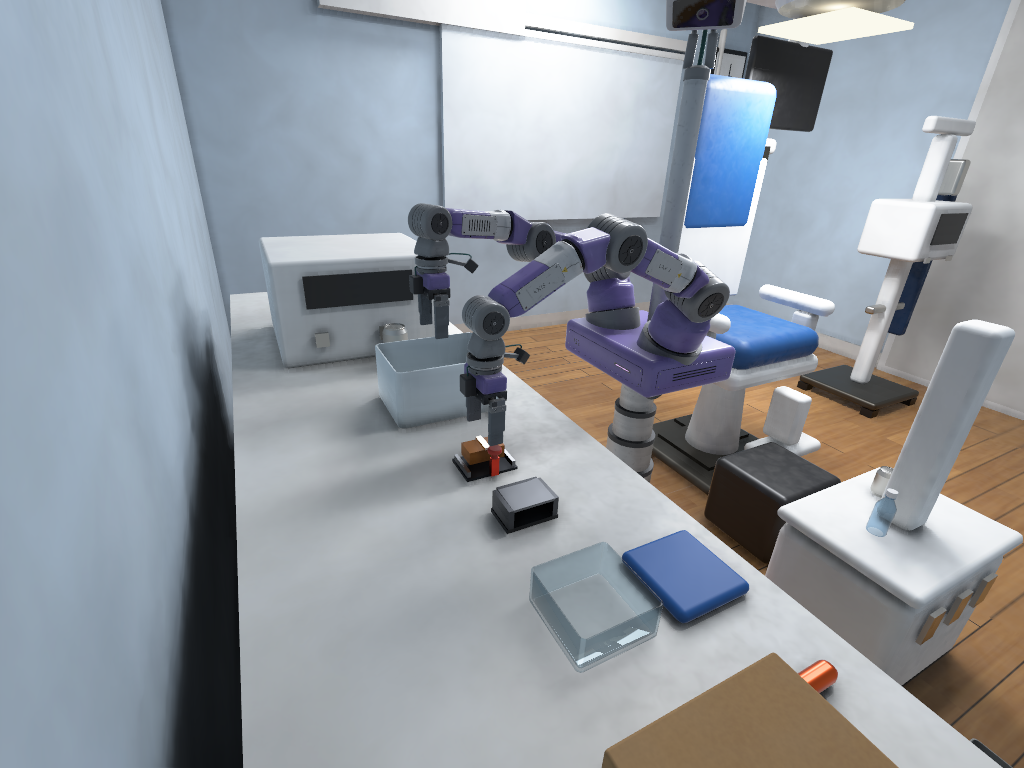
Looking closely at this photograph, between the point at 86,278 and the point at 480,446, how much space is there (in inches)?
25.82

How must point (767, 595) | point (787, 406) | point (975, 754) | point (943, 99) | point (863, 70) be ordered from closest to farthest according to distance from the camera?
point (975, 754) < point (767, 595) < point (787, 406) < point (943, 99) < point (863, 70)

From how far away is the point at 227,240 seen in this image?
323.6cm

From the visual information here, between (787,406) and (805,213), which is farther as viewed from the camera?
(805,213)

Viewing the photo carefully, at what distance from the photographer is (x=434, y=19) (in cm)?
320.8

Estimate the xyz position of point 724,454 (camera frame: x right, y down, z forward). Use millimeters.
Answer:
(1091, 362, 2586)

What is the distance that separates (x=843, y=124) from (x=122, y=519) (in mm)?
5021

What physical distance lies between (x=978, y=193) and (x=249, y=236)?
4.72m

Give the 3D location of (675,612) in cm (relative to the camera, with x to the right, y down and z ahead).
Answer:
(22.4, 31.4, 69.1)

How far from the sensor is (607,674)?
0.62 m

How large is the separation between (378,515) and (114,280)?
1.813 ft

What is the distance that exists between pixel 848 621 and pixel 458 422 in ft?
3.96

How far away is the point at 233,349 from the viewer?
5.076ft

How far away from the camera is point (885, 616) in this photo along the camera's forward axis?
1292 millimetres

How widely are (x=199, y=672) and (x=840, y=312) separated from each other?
15.687 feet

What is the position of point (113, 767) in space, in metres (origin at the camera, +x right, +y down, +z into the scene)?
(-0.372, 0.358, 0.469)

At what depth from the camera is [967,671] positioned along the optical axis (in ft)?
5.23

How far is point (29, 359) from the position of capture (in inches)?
17.70

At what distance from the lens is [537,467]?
102.5 cm

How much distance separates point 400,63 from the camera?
329.4 cm

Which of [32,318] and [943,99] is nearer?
[32,318]

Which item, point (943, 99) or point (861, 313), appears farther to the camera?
point (861, 313)

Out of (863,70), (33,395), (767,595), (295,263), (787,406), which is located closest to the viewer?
(33,395)
